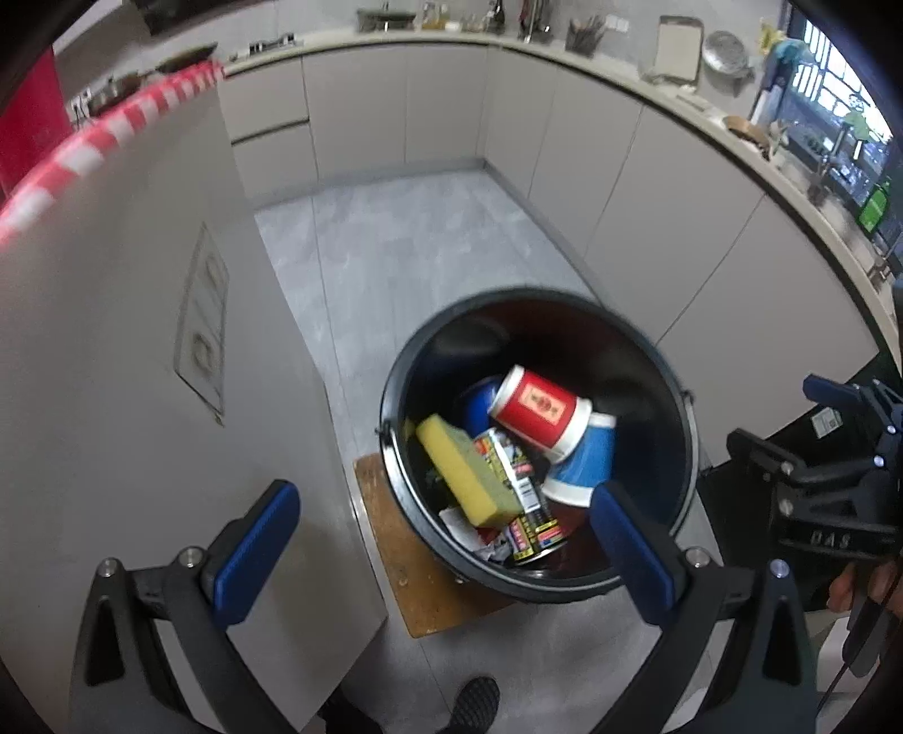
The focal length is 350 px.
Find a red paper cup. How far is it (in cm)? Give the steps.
Pixel: (531, 406)
Endpoints: (526, 440), (555, 384)
Size in the image = √((555 - 526)² + (440 - 384)²) = 63 px
Physical size ≈ 5.7 cm
Distance from the camera = focal length × physical size / size in the image = 350 × 5.7 / 63 = 31.7 cm
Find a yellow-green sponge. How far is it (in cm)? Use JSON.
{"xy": [487, 503], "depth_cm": 24.6}
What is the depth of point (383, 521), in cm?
40.8
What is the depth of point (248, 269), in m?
0.417
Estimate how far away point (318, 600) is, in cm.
32.5
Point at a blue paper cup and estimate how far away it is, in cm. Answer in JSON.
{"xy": [571, 480], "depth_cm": 29.7}
